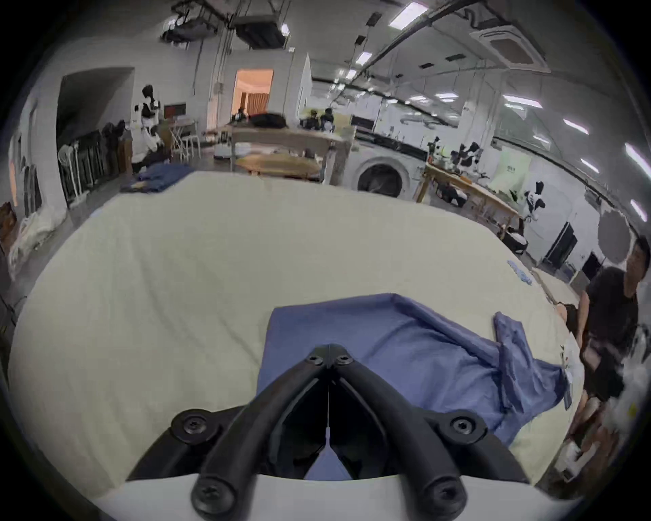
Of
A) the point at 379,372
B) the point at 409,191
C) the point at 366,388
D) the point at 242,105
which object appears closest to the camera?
the point at 366,388

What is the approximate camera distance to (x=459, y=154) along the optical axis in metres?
3.454

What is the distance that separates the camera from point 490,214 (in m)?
3.634

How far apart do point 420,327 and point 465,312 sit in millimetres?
157

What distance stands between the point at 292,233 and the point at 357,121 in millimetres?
7870

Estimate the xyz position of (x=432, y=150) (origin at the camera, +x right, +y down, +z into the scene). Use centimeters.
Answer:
(356.5, -372.8, 515.5)

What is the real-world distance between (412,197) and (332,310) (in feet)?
4.641

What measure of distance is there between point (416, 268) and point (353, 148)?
1.027 m

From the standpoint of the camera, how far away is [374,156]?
115.5 centimetres

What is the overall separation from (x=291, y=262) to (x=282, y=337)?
6.05 inches

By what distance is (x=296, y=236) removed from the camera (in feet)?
1.389

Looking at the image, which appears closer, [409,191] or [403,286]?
[403,286]

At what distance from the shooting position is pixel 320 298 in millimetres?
301

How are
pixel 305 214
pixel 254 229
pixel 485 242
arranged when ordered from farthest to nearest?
pixel 485 242
pixel 305 214
pixel 254 229

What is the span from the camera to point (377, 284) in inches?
13.91

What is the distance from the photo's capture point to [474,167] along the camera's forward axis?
118.28 inches

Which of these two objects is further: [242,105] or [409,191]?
[242,105]

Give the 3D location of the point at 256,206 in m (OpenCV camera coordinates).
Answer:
(-0.194, -0.152, 0.502)

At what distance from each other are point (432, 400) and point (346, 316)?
18.1 centimetres

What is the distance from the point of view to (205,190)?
1.740 feet

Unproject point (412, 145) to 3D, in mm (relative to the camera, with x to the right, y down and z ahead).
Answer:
(608, -814, 1113)

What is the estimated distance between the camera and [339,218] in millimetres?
536

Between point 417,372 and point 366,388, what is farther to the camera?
point 417,372
